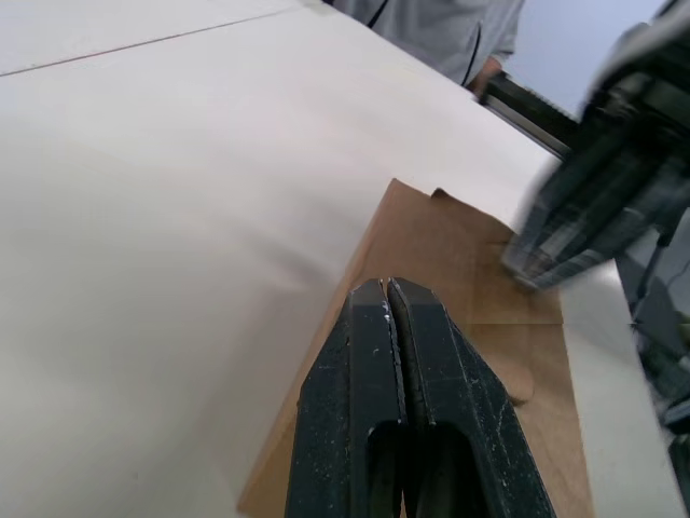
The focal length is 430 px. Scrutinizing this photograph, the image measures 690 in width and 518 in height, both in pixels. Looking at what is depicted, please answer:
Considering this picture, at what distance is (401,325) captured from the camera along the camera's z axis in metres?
0.074

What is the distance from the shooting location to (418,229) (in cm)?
14.0

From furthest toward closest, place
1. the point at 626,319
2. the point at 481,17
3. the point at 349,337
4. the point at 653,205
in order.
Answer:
the point at 481,17, the point at 626,319, the point at 653,205, the point at 349,337

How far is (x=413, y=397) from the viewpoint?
0.061 meters

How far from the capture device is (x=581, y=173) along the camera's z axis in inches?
4.92

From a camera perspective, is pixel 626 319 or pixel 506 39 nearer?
pixel 626 319

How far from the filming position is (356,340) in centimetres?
6.8

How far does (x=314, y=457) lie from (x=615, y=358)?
0.284 meters

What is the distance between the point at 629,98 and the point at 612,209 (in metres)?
0.033

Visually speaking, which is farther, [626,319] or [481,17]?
[481,17]

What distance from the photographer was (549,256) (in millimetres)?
127

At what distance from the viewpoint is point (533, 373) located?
0.380 feet

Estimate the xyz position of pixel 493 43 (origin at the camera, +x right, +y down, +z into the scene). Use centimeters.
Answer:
(31.1, -44.6, 88.7)

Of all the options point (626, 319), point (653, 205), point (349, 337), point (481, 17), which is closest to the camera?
point (349, 337)

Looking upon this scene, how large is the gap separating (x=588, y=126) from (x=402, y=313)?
97 millimetres

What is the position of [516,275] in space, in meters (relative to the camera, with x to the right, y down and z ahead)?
(0.055, 0.006, 0.135)

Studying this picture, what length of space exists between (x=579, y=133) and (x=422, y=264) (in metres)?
0.064

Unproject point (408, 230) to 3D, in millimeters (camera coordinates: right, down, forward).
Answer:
(20, -8, 138)

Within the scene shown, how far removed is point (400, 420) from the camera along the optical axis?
5.8 cm

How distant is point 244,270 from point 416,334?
0.129 metres

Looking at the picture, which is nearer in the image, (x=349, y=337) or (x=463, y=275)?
(x=349, y=337)

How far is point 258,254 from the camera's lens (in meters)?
0.196
